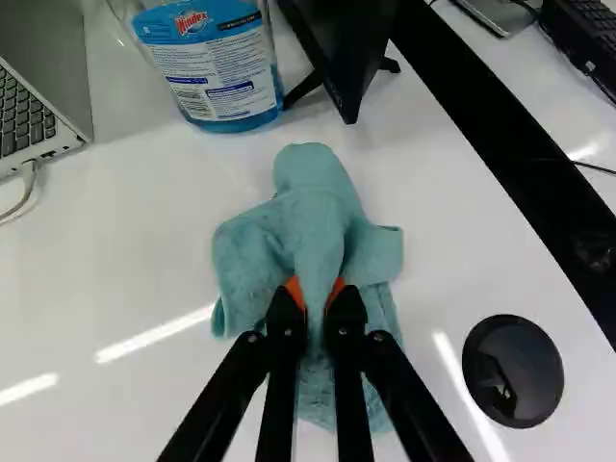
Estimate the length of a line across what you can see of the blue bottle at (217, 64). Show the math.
True size ≈ 9.5 cm
Opposite edges: (162, 73), (273, 56)
Apparent size = √((273 - 162)² + (73 - 56)²) = 112 px
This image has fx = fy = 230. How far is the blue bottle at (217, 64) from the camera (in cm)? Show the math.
Depth = focal length × true size / apparent size = 230 × 9.5 / 112 = 19.5 cm
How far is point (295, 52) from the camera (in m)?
0.294
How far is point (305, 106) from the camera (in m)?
0.272
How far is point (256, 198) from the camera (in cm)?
23.8
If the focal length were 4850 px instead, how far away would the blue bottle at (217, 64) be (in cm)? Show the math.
Depth = focal length × true size / apparent size = 4850 × 9.5 / 112 = 411.4 cm
